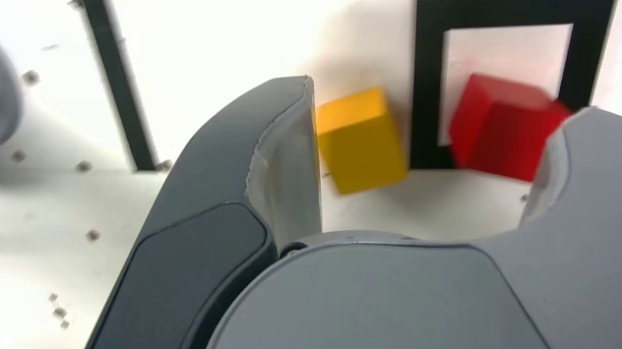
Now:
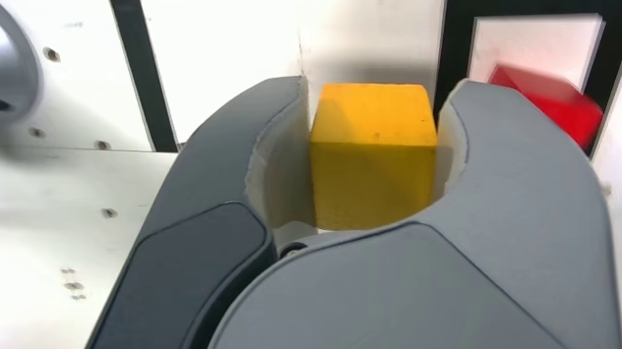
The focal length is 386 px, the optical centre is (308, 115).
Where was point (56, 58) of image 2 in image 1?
[36, 80]
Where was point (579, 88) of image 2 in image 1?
[552, 94]
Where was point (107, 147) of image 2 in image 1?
[88, 169]
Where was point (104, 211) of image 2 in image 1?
[88, 234]
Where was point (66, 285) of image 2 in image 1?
[51, 311]
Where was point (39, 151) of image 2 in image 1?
[21, 175]
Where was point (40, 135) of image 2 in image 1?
[22, 158]
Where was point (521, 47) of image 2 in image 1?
[492, 55]
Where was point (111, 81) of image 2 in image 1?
[91, 101]
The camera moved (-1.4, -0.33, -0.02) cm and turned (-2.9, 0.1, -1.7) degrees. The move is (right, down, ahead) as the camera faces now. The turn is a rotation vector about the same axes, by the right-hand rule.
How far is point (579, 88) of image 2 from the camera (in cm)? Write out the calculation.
Match in image 1: (552, 94)
Lens distortion: small
Without the rotation = (552, 94) rotated by (2.9, -0.1, 1.7) degrees = (553, 82)
Parallax in x = 553 - 579 = -26 px
Pixels from centre = 553 - 308 = 245 px
Depth = (focal length * move right - pixels from centre * move ahead) / parallax = (386 * (-1.4) - 245 * (-0.02)) / (-26) = (-540.4 - (-4.9)) / (-26) = -535.5 / (-26) = 20.6 cm
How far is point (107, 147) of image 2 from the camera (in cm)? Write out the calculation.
Match in image 1: (88, 169)
Lens distortion: small
Without the rotation = (88, 169) rotated by (2.9, -0.1, 1.7) degrees = (87, 143)
Parallax in x = 87 - 107 = -20 px
Pixels from centre = 87 - 308 = -221 px
Depth = (focal length * move right - pixels from centre * move ahead) / parallax = (386 * (-1.4) - (-221) * (-0.02)) / (-20) = (-540.4 - 4.42) / (-20) = -544.82 / (-20) = 27.2 cm
